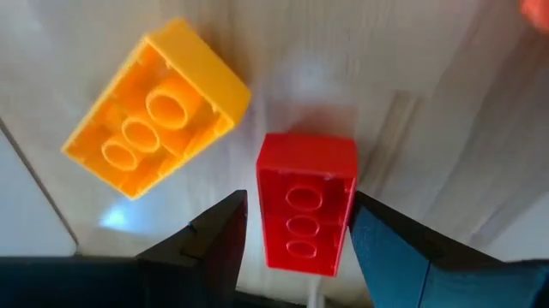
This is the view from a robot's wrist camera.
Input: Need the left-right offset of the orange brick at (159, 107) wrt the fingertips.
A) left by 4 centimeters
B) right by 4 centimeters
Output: A)
